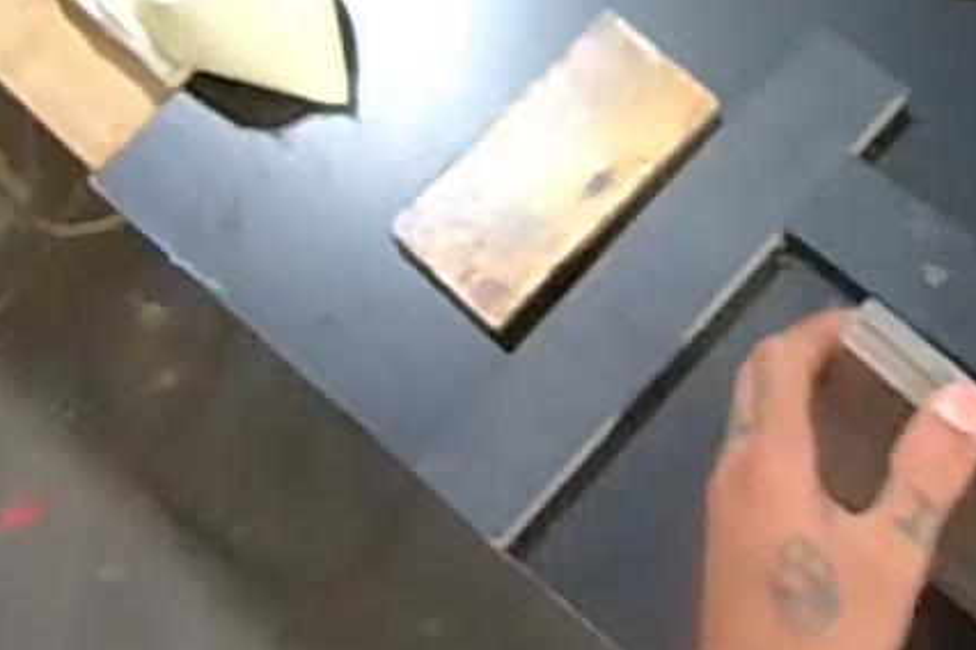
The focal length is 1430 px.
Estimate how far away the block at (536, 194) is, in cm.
67.9
